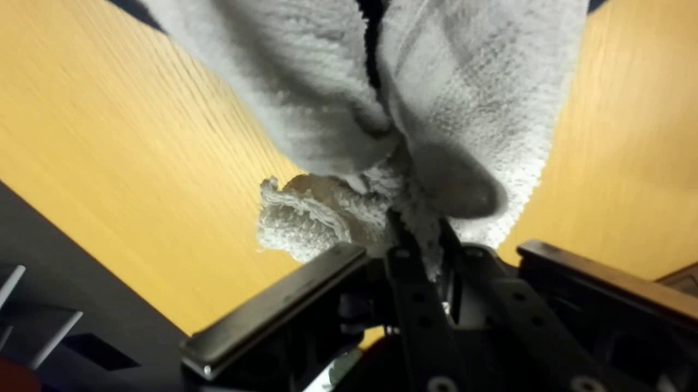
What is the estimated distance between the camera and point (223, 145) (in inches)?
13.00

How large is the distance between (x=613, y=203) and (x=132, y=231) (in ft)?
1.540

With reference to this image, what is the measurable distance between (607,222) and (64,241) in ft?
6.257

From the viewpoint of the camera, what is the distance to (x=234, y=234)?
0.410 meters

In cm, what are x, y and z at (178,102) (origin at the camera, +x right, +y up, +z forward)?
(-12.8, 7.1, 30.1)

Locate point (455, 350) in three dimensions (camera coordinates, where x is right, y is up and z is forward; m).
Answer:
(0.021, -0.030, 0.077)

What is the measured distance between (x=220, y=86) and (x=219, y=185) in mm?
102

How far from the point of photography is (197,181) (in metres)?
0.358

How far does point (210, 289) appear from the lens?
48.2 cm

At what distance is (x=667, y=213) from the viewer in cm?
38.7

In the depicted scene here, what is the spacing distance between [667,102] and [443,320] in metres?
0.318

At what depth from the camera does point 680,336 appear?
91 millimetres

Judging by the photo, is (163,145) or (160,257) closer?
(163,145)

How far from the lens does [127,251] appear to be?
0.428m

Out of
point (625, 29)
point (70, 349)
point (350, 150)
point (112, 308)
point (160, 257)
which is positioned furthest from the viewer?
point (70, 349)

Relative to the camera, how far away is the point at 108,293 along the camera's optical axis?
192.9 centimetres

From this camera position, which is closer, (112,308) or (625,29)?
(625,29)
